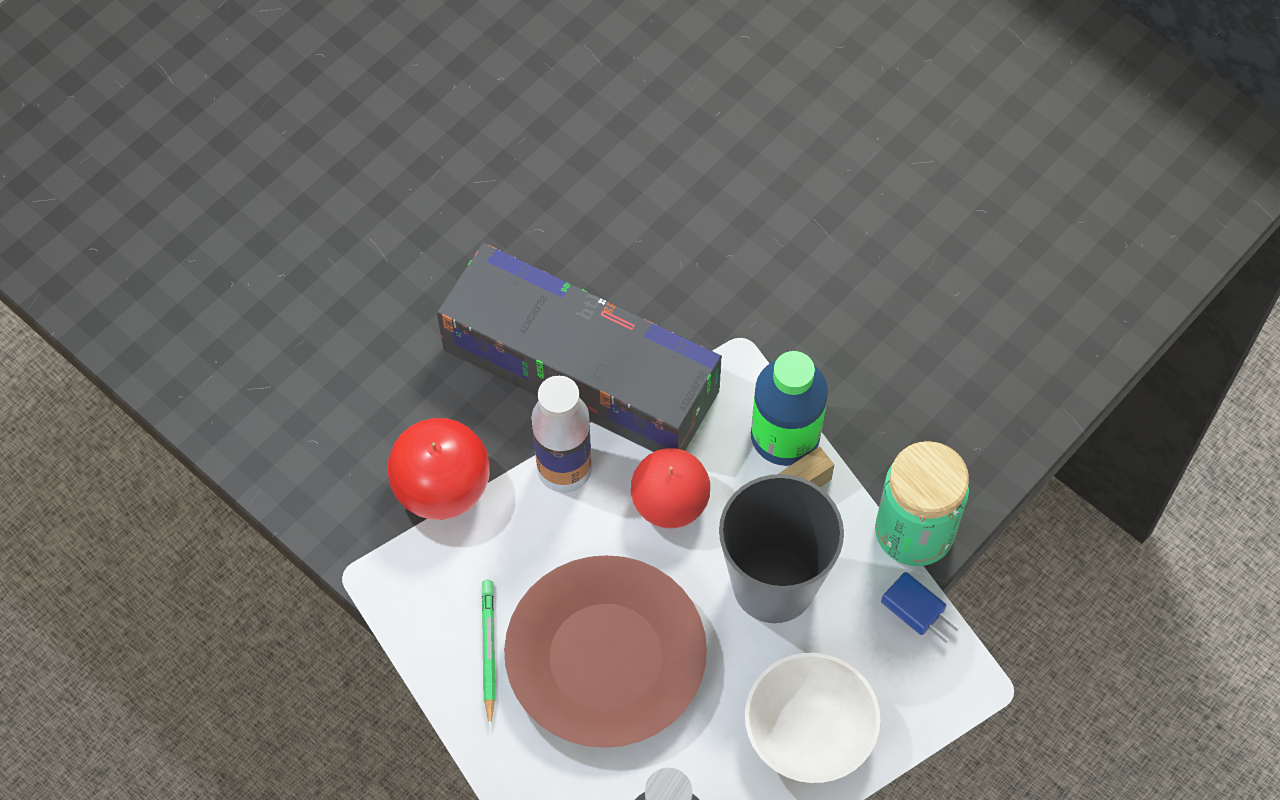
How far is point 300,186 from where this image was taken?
1857mm

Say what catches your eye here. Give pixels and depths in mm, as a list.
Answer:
- bottle (788, 409): 1666 mm
- jar (922, 503): 1613 mm

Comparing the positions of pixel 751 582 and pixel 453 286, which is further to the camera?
pixel 453 286

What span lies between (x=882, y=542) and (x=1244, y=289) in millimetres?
599

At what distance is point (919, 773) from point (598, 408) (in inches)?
37.35

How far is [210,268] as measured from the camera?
1.82 meters

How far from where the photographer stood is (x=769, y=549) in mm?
1709

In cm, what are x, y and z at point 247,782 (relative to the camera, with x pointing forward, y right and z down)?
(250.6, -44.3, 43.2)

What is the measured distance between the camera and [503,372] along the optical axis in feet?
5.79

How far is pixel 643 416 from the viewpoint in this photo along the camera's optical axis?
66.89 inches

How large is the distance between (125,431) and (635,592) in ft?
3.91

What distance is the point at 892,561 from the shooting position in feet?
5.61

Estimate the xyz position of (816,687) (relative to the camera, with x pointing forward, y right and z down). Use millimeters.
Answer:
(1658, 132, 215)

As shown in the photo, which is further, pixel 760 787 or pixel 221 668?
pixel 221 668

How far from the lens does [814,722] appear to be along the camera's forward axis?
1648mm

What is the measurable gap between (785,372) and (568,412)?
166mm

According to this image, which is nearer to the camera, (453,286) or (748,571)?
(748,571)

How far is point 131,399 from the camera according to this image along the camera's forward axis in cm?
177.1
